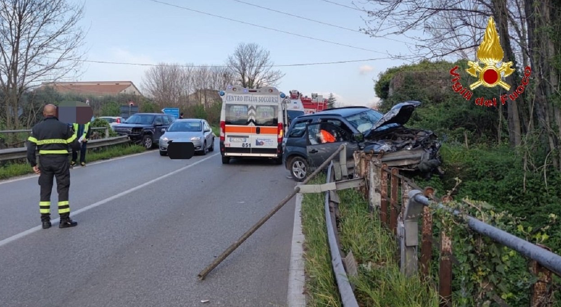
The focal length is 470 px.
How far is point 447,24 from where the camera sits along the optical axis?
11461 millimetres

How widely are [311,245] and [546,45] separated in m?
5.96

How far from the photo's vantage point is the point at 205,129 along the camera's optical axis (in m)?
21.6

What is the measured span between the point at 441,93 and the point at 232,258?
65.4ft

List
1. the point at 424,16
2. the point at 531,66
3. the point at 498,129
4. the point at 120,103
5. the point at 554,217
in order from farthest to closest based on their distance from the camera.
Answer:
the point at 120,103 > the point at 498,129 > the point at 424,16 > the point at 531,66 > the point at 554,217

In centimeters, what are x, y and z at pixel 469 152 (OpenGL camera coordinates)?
(497, 3, -1242)

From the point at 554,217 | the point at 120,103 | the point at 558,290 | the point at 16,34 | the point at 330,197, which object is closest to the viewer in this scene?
the point at 558,290

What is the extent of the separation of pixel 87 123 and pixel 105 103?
3477 cm

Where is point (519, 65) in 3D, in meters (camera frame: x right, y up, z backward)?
(5.43, 2.00, -10.76)

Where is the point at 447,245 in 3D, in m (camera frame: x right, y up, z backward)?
(1.13, -0.62, -3.20)

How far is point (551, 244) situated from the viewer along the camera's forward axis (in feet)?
21.5

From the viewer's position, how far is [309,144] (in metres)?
12.0

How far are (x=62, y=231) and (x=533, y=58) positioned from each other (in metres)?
8.66

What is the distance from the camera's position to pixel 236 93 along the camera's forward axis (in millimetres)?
16274

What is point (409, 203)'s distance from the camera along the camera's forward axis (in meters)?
3.77

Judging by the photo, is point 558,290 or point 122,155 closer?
point 558,290

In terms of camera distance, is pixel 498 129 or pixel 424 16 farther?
pixel 498 129

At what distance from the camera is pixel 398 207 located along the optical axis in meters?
5.05

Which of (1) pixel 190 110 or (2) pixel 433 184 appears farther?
(1) pixel 190 110

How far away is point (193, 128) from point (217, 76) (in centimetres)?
4554

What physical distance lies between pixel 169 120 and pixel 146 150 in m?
3.00

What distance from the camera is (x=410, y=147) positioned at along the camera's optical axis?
933 centimetres

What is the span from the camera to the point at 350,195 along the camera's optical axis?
27.0ft
